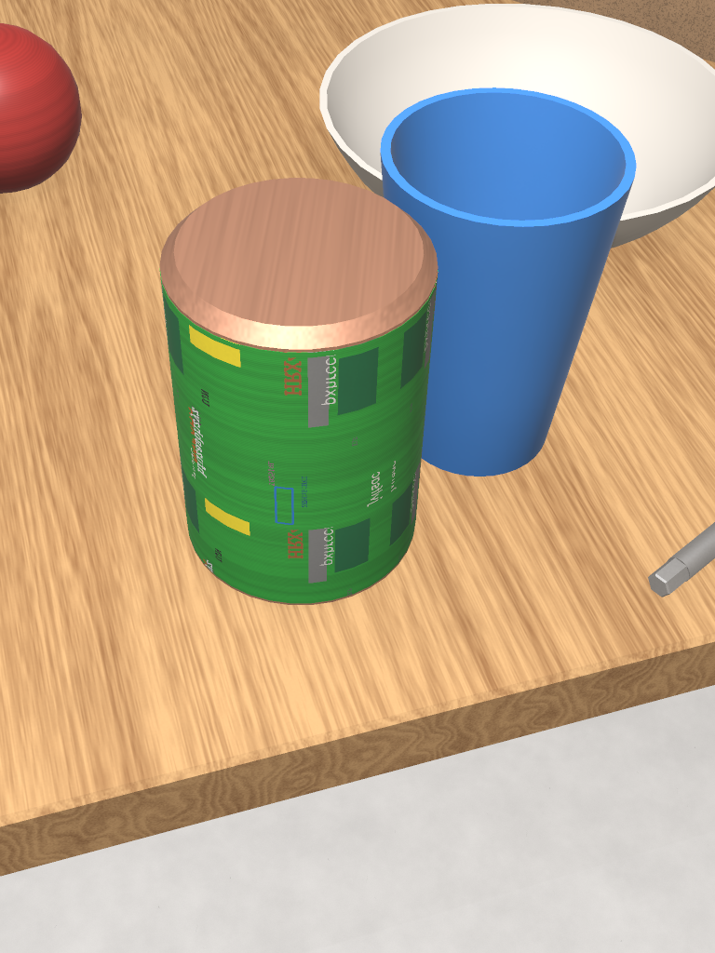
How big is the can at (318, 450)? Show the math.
Real span ≈ 12.6 cm
Endpoints: (289, 178), (334, 600)
Span in pixels = sqrt((334 - 289)^2 + (600 - 178)^2) = 424 px
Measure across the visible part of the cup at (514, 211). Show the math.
Real span ≈ 11.5 cm
Endpoints: (496, 87), (547, 434)
Span in pixels = sqrt((547 - 496)^2 + (434 - 87)^2) = 351 px
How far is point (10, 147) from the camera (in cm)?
50.0
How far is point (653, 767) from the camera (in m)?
1.236
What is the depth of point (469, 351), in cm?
38.1
